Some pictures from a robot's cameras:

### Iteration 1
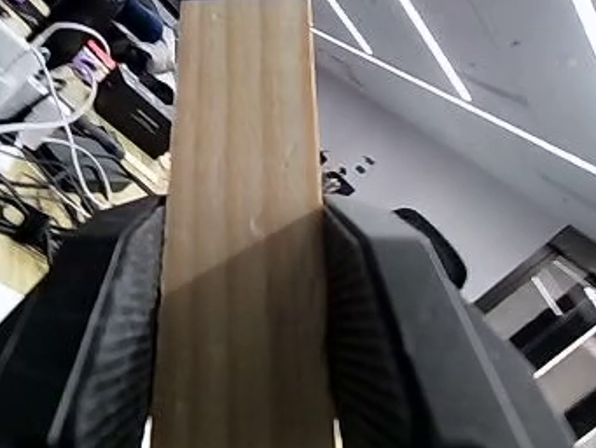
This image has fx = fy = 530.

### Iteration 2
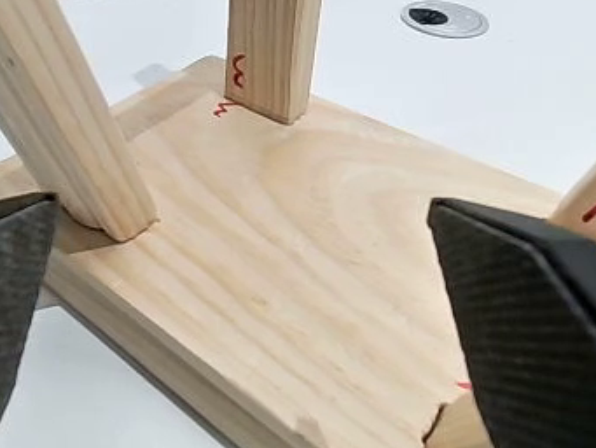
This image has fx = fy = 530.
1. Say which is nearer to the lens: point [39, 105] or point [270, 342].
point [39, 105]
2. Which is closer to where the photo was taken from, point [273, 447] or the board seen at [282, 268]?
point [273, 447]
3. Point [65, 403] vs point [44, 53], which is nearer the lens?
point [44, 53]
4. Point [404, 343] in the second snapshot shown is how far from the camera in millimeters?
156 millimetres
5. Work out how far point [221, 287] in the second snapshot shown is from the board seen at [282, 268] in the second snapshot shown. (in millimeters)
21 millimetres
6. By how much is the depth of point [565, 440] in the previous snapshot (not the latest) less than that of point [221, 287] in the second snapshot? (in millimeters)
108 millimetres
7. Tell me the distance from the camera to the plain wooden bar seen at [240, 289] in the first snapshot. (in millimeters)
86 millimetres
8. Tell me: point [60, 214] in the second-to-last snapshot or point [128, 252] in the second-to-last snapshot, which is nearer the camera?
point [128, 252] in the second-to-last snapshot
